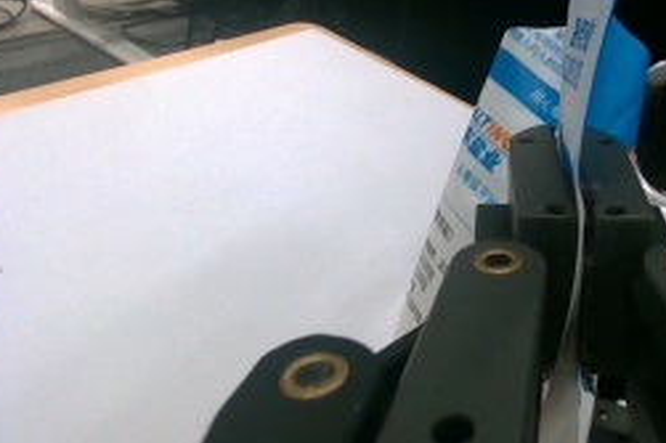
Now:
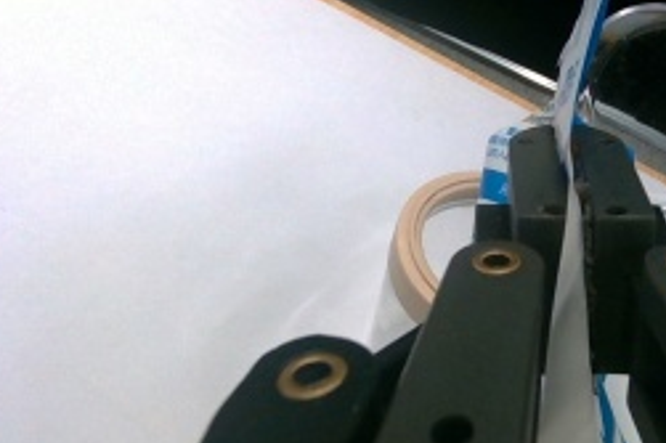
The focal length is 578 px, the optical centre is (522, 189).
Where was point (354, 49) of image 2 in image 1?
[437, 114]
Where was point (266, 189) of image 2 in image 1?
[373, 213]
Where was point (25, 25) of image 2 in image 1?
[197, 90]
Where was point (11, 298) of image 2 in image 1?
[196, 274]
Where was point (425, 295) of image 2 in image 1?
hidden
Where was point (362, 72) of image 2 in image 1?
[443, 132]
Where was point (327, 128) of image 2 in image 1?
[418, 171]
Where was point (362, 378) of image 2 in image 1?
on the gripper
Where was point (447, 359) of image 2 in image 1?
on the gripper
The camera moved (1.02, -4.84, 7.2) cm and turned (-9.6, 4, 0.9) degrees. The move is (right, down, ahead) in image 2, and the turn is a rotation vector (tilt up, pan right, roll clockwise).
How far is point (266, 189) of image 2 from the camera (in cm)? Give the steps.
In image 1: (373, 213)
Lens distortion: small
With the camera's turn undone = (373, 213) rotated by (9.6, -4, -0.9) degrees = (327, 118)
Shift in y = 118 - 189 = -71 px
Pixels from centre = 118 - 189 = -71 px
Depth = (focal length × move down - pixels from centre × move ahead) / shift = (578 × (-4.84) - (-71) × 7.2) / (-71) = (-2797.52 - (-511.2)) / (-71) = -2286.32 / (-71) = 32.2 cm
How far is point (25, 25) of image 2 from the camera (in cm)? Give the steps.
In image 1: (197, 90)
Lens distortion: small
With the camera's turn undone = (197, 90) rotated by (9.6, -4, -0.9) degrees = (123, -15)
Shift in x = 123 - 25 = 98 px
Pixels from centre = 123 - 522 = -399 px
Depth = (focal length × move right - pixels from centre × move ahead) / shift = (578 × 1.02 - (-399) × 7.2) / 98 = (589.56 - (-2872.8)) / 98 = 3462.36 / 98 = 35.3 cm
